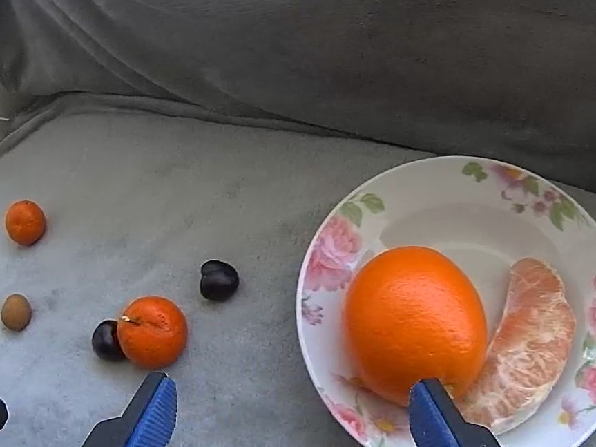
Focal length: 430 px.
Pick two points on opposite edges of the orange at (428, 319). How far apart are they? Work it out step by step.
True size ≈ 5.9 cm
Endpoints: (346, 339), (482, 307)
Size in the image = √((482 - 346)² + (339 - 307)²) = 140 px
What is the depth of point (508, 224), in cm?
22.7
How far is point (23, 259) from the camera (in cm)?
31.2
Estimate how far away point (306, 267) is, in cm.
22.0
